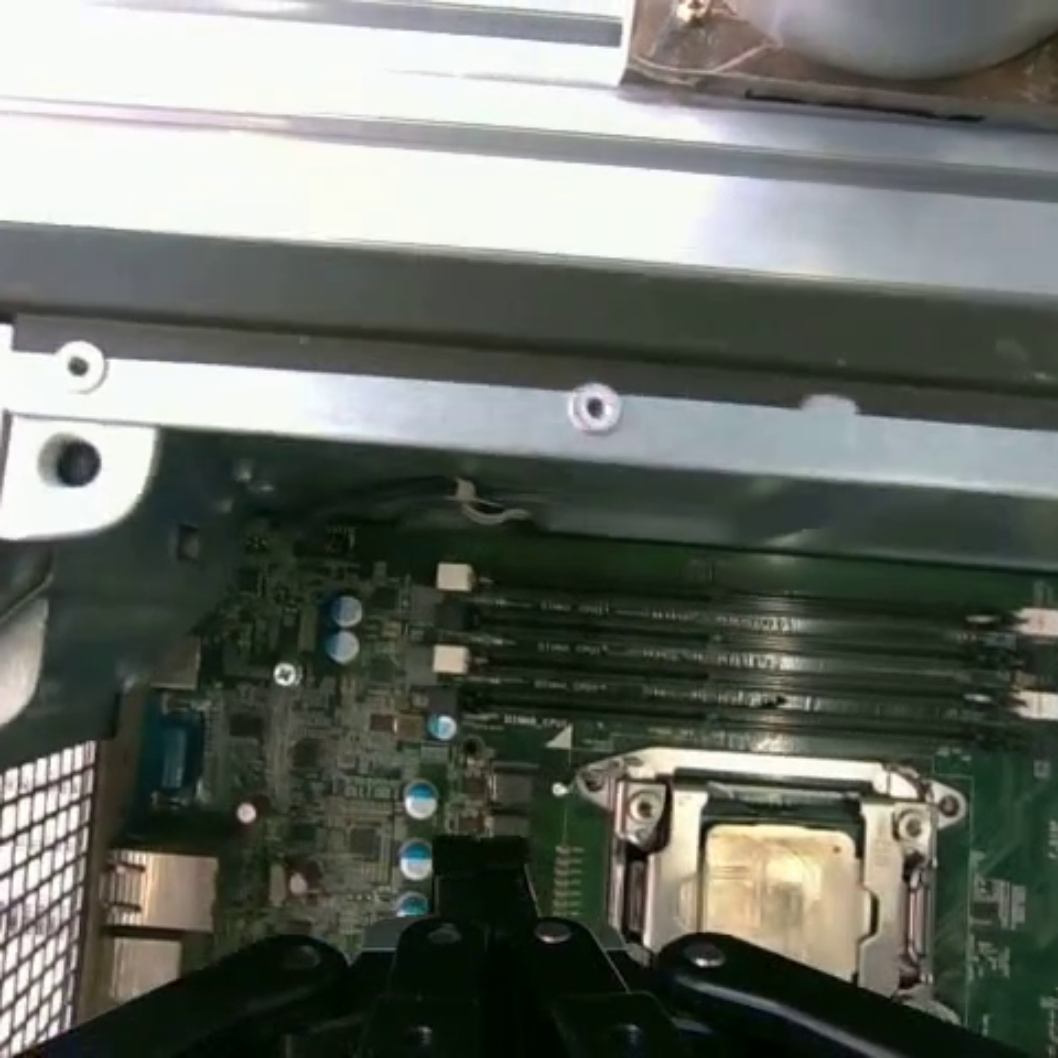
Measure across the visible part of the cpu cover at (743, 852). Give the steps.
Real size ≈ 8.4 cm
Edge pixels: (608, 828), (931, 887)
Apparent size = √((931 - 608)² + (887 - 828)²) = 328 px
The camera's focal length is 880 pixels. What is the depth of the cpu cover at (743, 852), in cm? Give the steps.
Depth = focal length × real size / apparent size = 880 × 8.4 / 328 = 22.5 cm
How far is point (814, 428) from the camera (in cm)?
8.4
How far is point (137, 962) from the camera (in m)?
0.20
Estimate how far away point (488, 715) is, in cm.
22.8
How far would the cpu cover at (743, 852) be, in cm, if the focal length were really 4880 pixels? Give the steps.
Depth = focal length × real size / apparent size = 4880 × 8.4 / 328 = 125.0 cm
